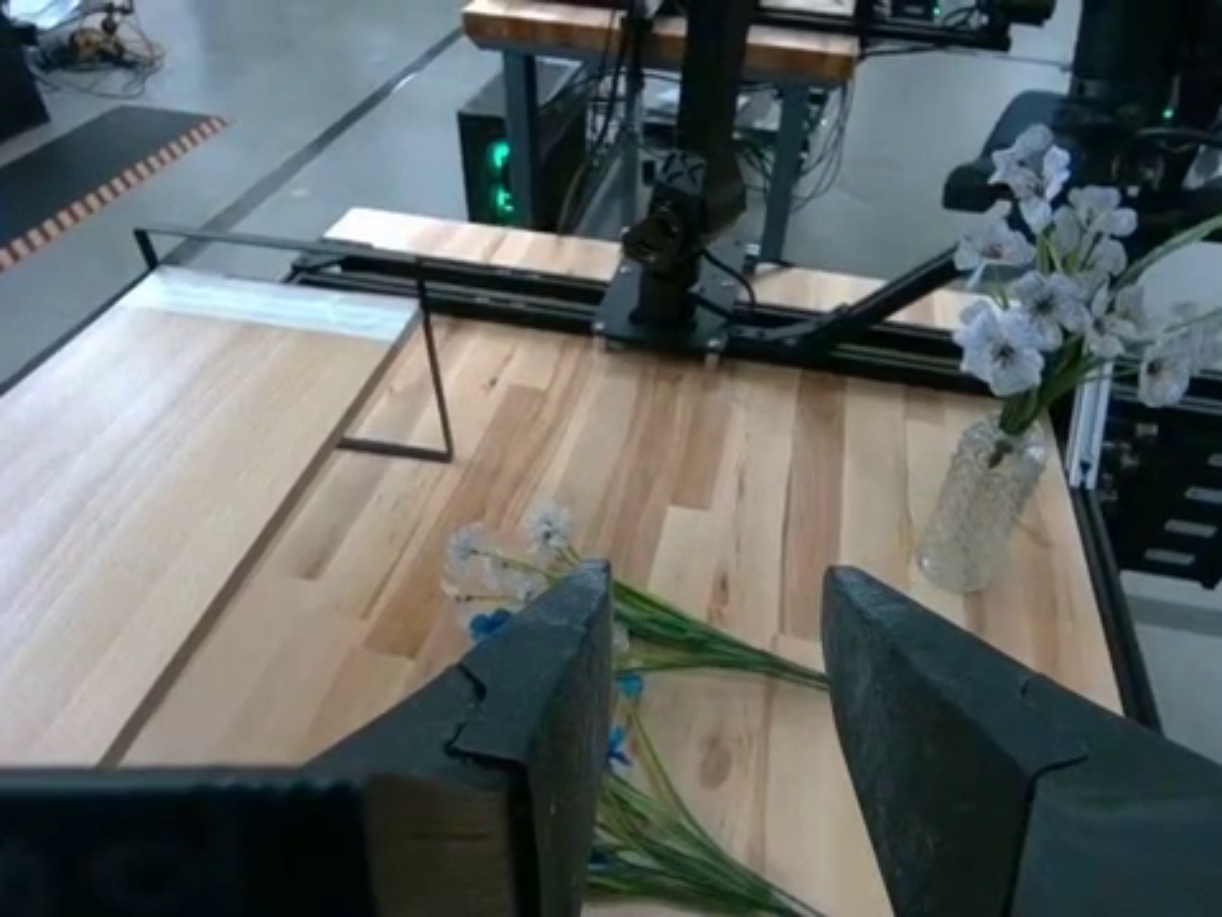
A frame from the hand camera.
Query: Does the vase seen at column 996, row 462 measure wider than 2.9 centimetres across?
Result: Yes.
